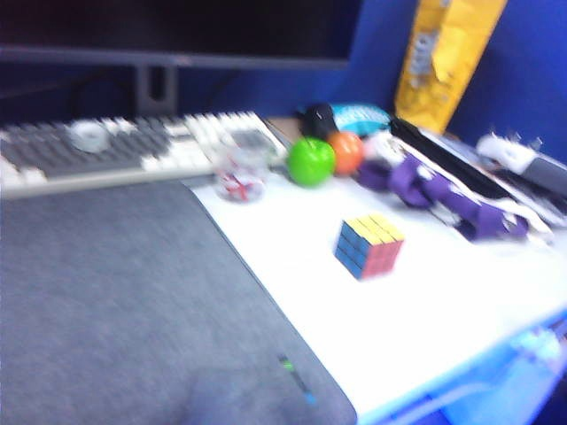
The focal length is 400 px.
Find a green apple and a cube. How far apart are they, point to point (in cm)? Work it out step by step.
Green apple: at (312, 155), depth ≈ 63.9 cm
Cube: at (368, 243), depth ≈ 46.1 cm
Gap in the image plane ≈ 13.9 cm
Depth gap = 63.9 - 46.1 = 17.8 cm
Straight-line distance = sqrt(gap in the image plane^2 + depth gap^2) = sqrt(13.9^2 + 17.8^2) = 22.6 cm
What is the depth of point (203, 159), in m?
0.615
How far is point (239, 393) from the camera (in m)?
0.310
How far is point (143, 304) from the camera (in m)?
0.375
